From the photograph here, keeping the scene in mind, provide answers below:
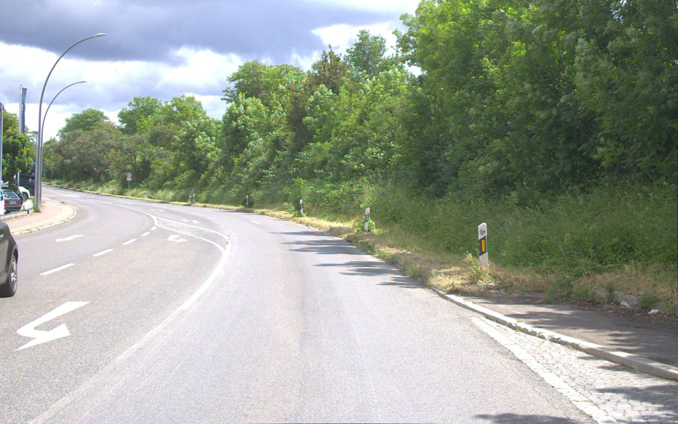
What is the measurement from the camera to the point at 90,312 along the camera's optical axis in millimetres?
14892

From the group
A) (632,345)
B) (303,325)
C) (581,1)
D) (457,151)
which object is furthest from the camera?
(457,151)

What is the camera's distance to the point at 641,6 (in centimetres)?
2168

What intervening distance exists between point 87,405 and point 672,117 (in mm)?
16536

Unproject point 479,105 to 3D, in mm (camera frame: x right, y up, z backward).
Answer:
(3241, 2298, -27425)

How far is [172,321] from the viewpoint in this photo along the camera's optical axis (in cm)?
1407

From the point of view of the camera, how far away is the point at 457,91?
32981 mm

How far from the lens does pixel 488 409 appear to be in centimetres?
859

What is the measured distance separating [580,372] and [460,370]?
1076 mm

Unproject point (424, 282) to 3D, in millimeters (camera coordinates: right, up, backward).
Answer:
(1514, -1277, -20863)

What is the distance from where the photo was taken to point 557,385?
983 centimetres

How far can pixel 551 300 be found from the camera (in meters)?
16.5

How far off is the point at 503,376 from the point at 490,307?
225 inches

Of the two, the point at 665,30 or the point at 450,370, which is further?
the point at 665,30

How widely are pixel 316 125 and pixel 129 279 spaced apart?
59.2 meters

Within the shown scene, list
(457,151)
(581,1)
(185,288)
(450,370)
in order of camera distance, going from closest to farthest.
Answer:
(450,370) → (185,288) → (581,1) → (457,151)

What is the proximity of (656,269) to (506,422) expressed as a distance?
1049 cm

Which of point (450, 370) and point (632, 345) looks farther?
point (632, 345)

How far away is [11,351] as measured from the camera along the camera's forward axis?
37.3 feet

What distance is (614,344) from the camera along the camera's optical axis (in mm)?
12053

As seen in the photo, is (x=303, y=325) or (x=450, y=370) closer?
(x=450, y=370)

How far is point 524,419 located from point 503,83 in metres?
24.5

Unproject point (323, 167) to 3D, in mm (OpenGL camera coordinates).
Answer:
(-773, 2406, -72455)
